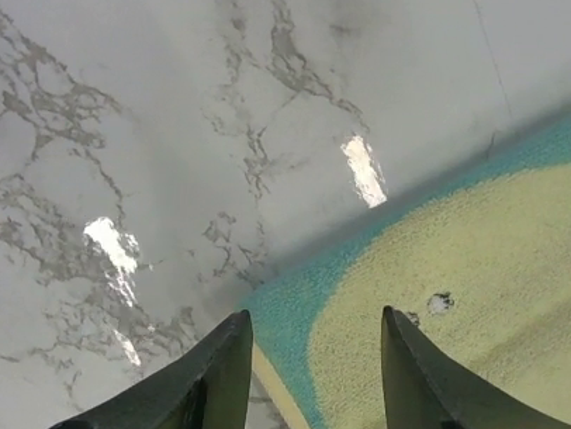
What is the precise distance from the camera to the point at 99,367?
20.2 centimetres

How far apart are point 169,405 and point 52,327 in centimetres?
13.3

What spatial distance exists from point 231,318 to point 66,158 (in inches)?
3.54

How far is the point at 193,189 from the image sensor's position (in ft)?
0.644

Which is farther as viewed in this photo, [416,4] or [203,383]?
[416,4]

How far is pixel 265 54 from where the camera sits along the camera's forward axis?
192 mm

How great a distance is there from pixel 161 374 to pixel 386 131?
0.136m

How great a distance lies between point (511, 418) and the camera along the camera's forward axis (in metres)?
0.074

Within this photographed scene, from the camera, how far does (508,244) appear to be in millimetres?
212

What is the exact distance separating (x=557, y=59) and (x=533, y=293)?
92 mm

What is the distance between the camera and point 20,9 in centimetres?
17.8

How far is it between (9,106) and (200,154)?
0.061 metres

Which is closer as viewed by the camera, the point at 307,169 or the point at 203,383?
the point at 203,383

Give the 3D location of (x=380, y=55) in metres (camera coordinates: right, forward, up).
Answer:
(0.034, 0.199, 0.056)

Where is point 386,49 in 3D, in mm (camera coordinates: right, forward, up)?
(36, 199, 59)

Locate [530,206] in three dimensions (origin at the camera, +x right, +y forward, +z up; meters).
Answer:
(0.095, 0.209, 0.003)

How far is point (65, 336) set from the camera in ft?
0.650

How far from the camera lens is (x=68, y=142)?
0.614 ft

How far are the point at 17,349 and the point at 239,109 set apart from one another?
115 millimetres

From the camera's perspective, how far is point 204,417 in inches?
3.40

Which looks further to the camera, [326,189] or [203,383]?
[326,189]
